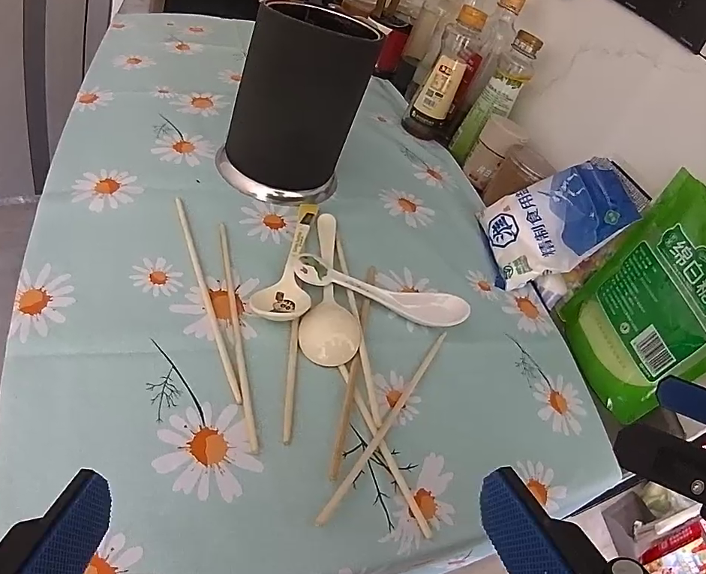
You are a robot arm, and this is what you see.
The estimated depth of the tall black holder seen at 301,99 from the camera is 34.7 cm.
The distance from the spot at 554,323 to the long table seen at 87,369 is 42.2 cm.
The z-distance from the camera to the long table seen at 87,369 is 24.3 cm.
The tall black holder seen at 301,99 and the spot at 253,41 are 6.7 cm apart.
